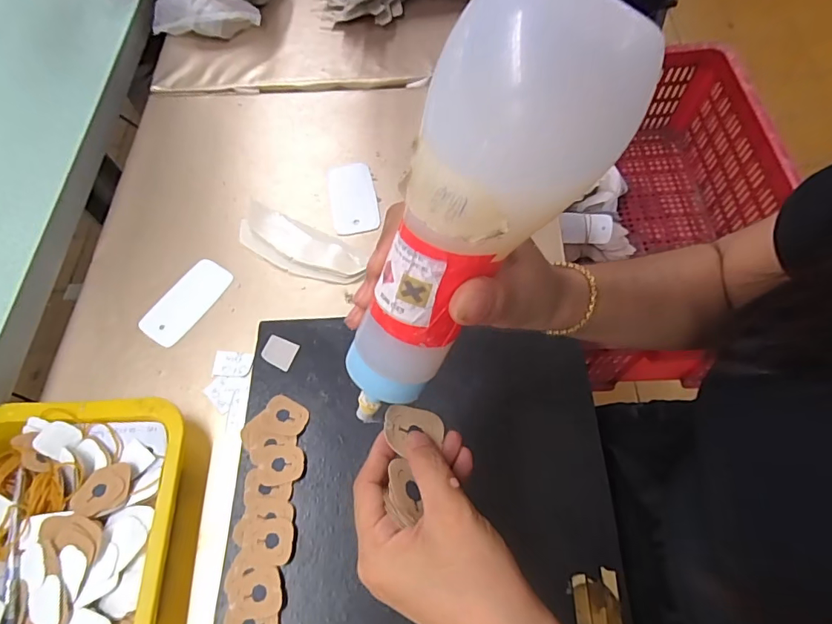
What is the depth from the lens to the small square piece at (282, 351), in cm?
44.0
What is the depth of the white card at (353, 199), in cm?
54.4
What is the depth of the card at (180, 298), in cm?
50.2
